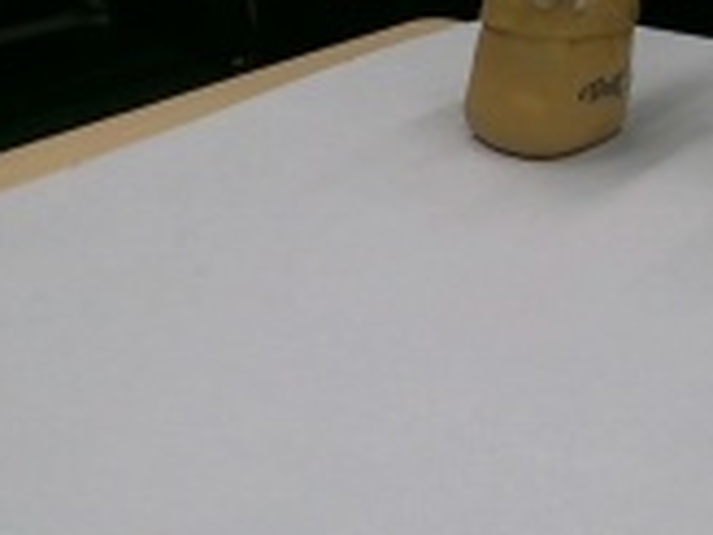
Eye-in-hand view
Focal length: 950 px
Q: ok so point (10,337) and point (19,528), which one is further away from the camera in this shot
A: point (10,337)
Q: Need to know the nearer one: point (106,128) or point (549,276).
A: point (549,276)
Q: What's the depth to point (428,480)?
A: 0.273 metres
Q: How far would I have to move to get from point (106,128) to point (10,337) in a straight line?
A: 0.264 metres
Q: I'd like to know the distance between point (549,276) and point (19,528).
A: 0.215 metres
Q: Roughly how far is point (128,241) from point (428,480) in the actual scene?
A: 0.199 metres
